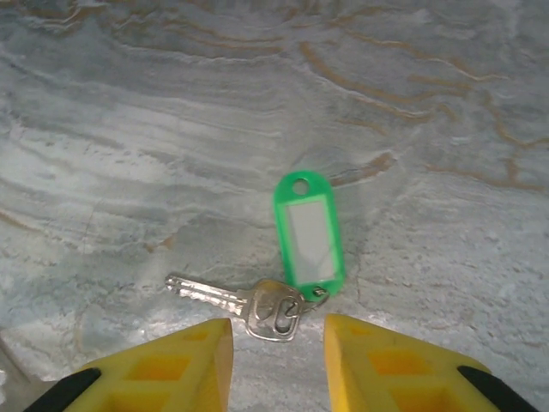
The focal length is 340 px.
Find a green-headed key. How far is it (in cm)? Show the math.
Pixel: (305, 215)
Edges: (298, 171), (319, 299)
Size in pixels = √((319 − 298)² + (299 − 171)²) = 130 px
Physical size ≈ 4.8 cm
Depth = focal length × physical size / size in pixels = 340 × 4.8 / 130 = 12.6 cm
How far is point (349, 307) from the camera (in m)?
0.127
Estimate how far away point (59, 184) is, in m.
0.127
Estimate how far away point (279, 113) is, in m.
0.120
